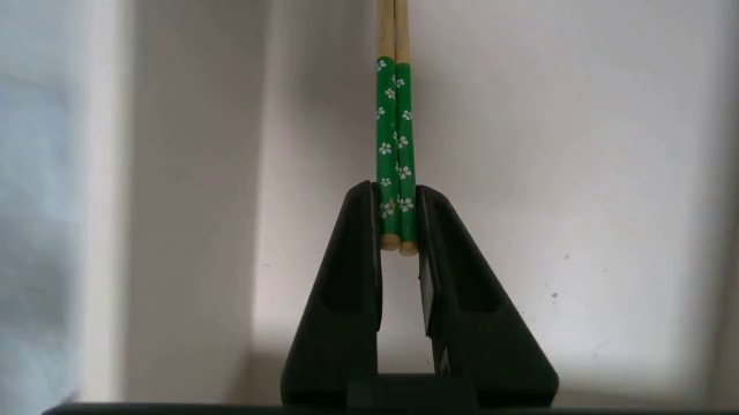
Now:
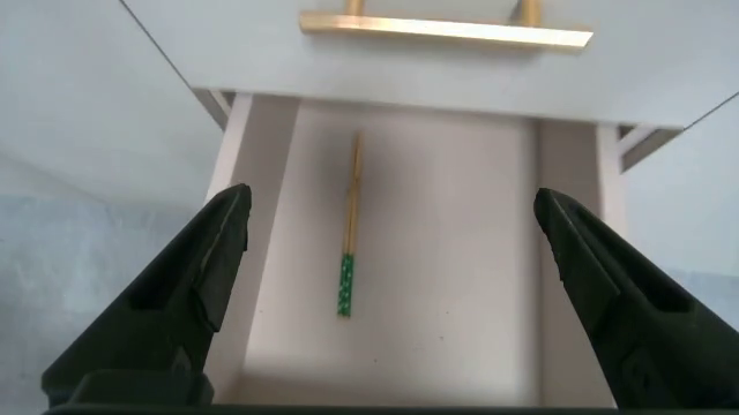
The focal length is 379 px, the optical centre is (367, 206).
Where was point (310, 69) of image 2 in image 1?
out of view
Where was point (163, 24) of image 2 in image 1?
out of view
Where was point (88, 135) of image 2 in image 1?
out of view
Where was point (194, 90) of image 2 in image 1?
out of view
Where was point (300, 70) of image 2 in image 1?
out of view
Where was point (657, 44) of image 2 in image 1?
out of view
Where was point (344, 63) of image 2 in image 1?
out of view
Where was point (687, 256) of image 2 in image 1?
out of view
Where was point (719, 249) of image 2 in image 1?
out of view
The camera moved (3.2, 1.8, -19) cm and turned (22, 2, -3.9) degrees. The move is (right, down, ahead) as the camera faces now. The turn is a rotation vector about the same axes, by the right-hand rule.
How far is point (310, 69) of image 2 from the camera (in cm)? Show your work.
Same point in image 1: out of view, so can't triangulate
Depth ≈ 26.8 cm
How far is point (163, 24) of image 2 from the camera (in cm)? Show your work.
Same point in image 1: out of view, so can't triangulate
Depth ≈ 24.0 cm
